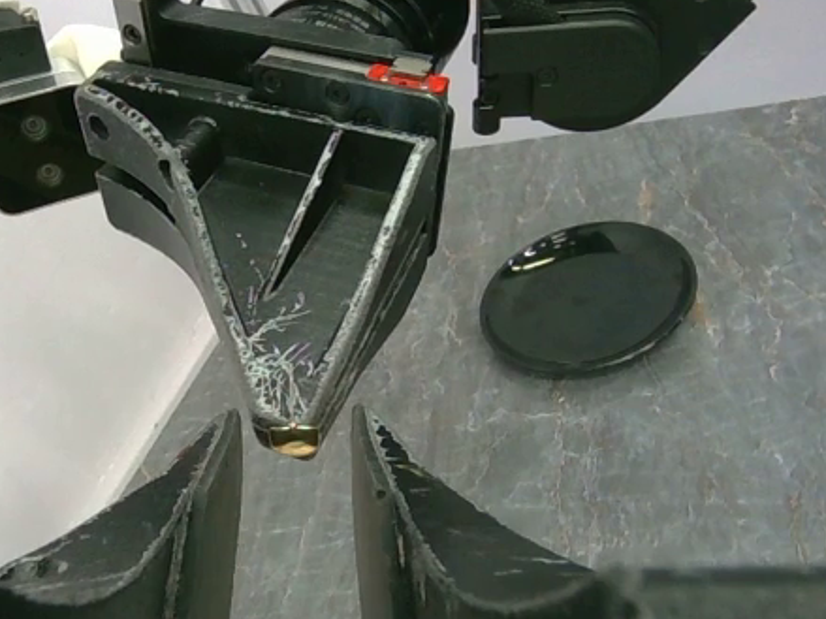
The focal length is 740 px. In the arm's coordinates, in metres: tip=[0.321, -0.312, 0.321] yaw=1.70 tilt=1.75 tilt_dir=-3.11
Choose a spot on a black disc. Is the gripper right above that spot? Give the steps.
Black disc: at (591, 294)
Where the gripper would land: (296, 427)
Gap right in the image ~ 0.084 m
Gap up in the image ~ 0.330 m
Image right, in the arm's axes = (cos(yaw), sin(yaw)) = (cos(1.70), sin(1.70)) = (-0.129, 0.992)
Image up, in the arm's axes = (-sin(yaw), cos(yaw)) = (-0.992, -0.129)
Move = gap right * image right + gap up * image up = 0.084 * (-0.129, 0.992) + 0.330 * (-0.992, -0.129) = (-0.338, 0.041) m
New position = tip + move = (0.321, -0.312) + (-0.338, 0.041) = (-0.017, -0.271) m
Distance to move = sqrt((-0.338)**2 + 0.041**2) = 0.340 m
Lined up (within 0.02 m)? 0.340 >= 0.02, so no
